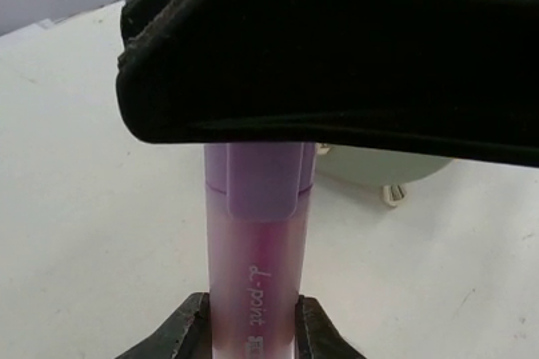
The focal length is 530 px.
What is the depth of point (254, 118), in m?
0.085
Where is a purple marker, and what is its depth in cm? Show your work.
Location: (252, 258)
Endpoints: (208, 271), (300, 271)
Size in the image = 300 - 208 = 92 px
Physical size ≈ 2.3 cm
Depth = focal length · physical size / size in the image = 530 · 2.3 / 92 = 13.2 cm
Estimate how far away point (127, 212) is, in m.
0.462
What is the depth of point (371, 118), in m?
0.087
